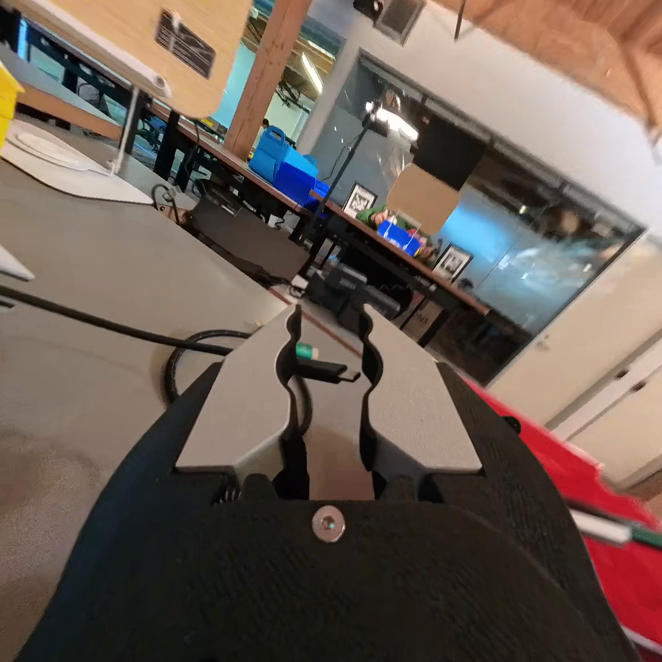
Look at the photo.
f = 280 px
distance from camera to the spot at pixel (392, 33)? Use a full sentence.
The camera sees the spot at pixel (392, 33) at a depth of 120.3 in.
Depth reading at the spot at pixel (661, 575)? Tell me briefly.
The spot at pixel (661, 575) sits 8.3 in from the camera.
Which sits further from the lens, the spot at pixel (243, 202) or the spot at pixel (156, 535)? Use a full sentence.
For the spot at pixel (156, 535) versus the spot at pixel (243, 202), the deeper object is the spot at pixel (243, 202).
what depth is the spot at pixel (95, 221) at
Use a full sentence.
The spot at pixel (95, 221) has a depth from the camera of 12.8 in.
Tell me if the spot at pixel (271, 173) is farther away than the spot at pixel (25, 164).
Yes
